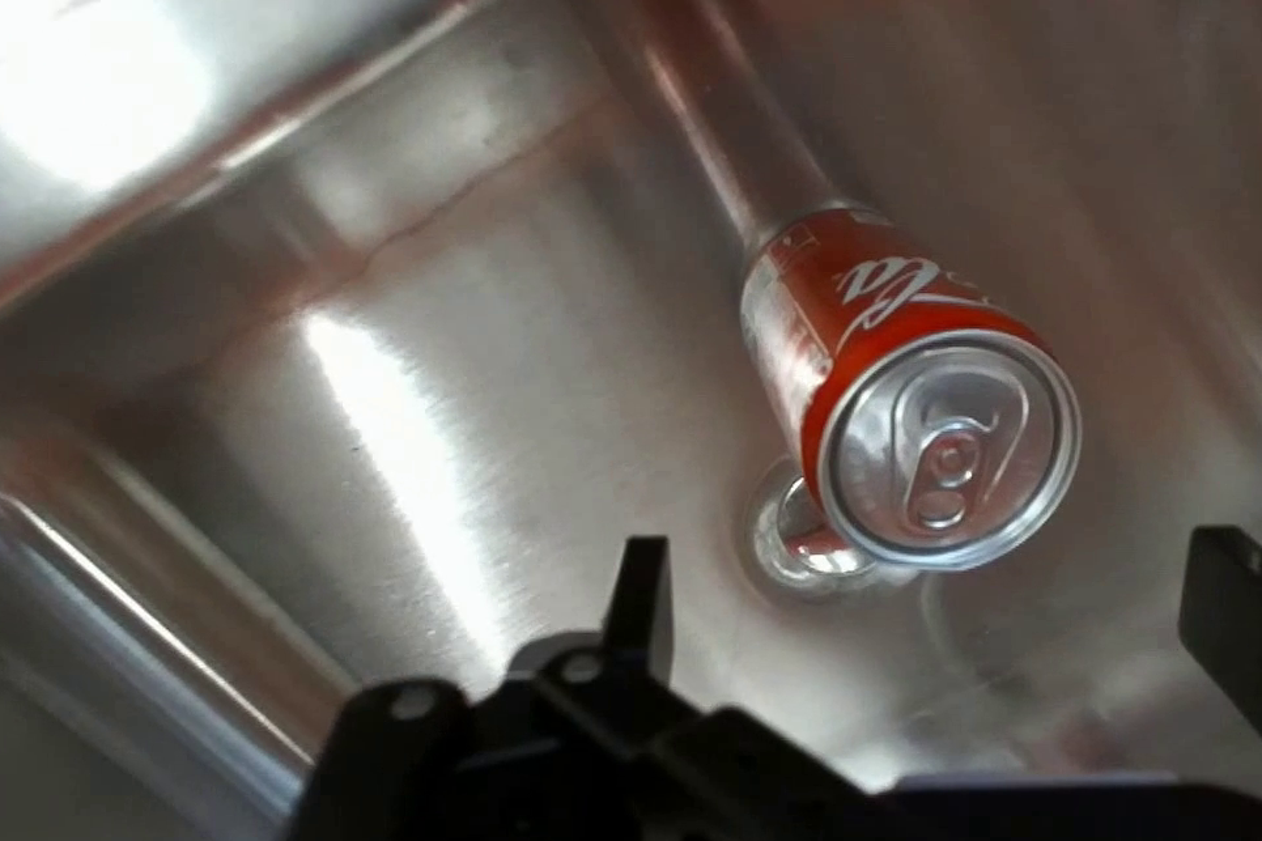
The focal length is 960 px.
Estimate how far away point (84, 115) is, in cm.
22.9
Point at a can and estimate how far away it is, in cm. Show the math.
Position in the image: (922, 396)
Edge pixels: (794, 454), (1013, 315)
Size in pixels = √((1013 - 794)² + (454 - 315)²) = 259 px
Actual size ≈ 5.0 cm
Depth = focal length × actual size / size in pixels = 960 × 5.0 / 259 = 18.5 cm
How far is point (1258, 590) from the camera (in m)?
0.137
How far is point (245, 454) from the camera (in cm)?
27.1
